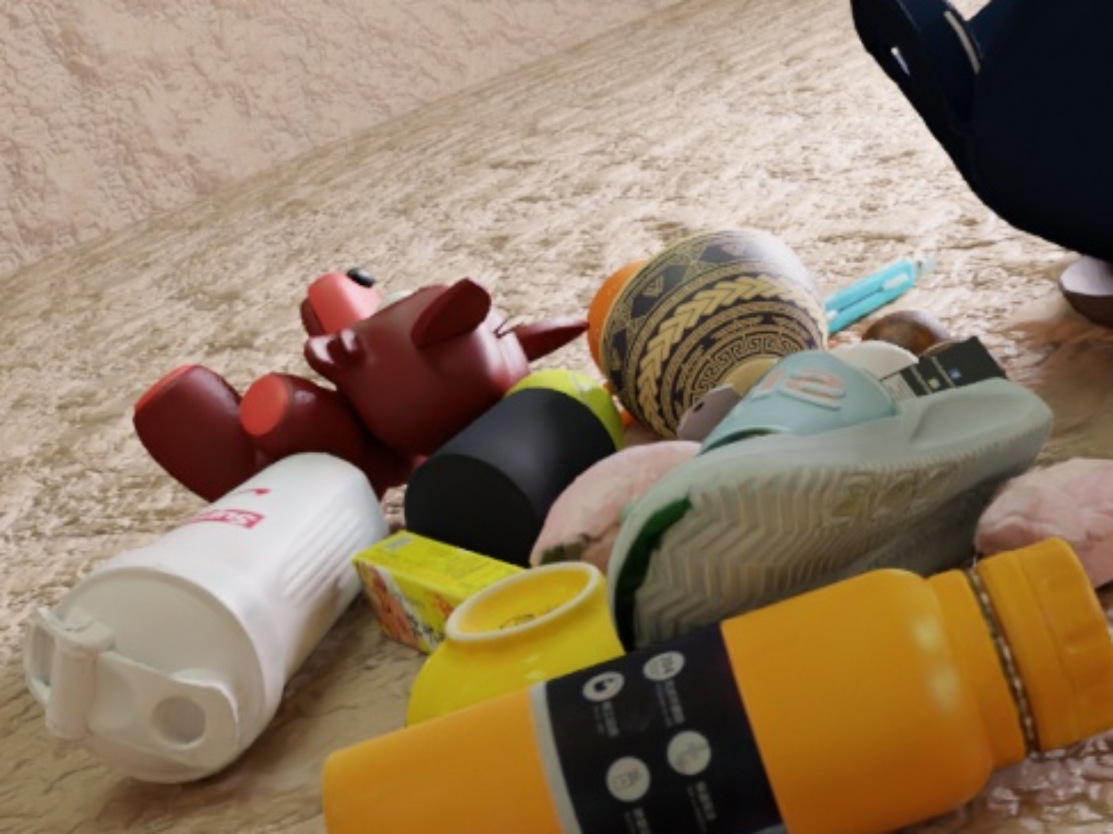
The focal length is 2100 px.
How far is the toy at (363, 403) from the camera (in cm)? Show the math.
Opposite edges: (133, 423), (584, 325)
True size across the view ≈ 23.5 cm
Size in the image = sqrt((584 - 133)^2 + (423 - 325)^2) = 462 px
Depth = focal length * true size / size in the image = 2100 * 23.5 / 462 = 106.8 cm
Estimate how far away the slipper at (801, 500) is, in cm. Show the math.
Opposite edges: (616, 534), (1052, 423)
True size across the view ≈ 15.7 cm
Size in the image = sqrt((1052 - 616)^2 + (534 - 423)^2) = 450 px
Depth = focal length * true size / size in the image = 2100 * 15.7 / 450 = 73.3 cm
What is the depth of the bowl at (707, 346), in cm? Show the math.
Opposite edges: (607, 382), (802, 261)
True size across the view ≈ 11.1 cm
Size in the image = sqrt((802 - 607)^2 + (382 - 261)^2) = 229 px
Depth = focal length * true size / size in the image = 2100 * 11.1 / 229 = 101.8 cm
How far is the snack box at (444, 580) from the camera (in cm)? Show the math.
Opposite edges: (393, 639), (488, 556)
True size across the view ≈ 5.3 cm
Size in the image = sqrt((488 - 393)^2 + (639 - 556)^2) = 126 px
Depth = focal length * true size / size in the image = 2100 * 5.3 / 126 = 88.3 cm
